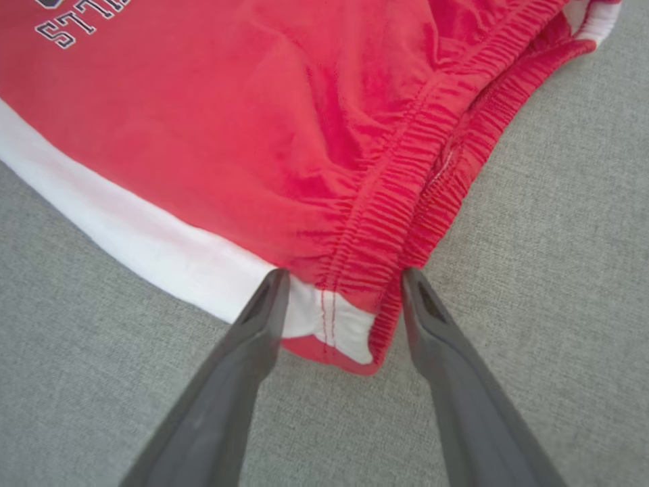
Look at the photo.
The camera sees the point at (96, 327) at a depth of 14 centimetres.
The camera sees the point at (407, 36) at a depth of 13 centimetres.
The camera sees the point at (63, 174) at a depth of 15 centimetres.
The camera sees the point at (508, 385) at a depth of 11 centimetres.
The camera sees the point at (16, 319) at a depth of 14 centimetres.
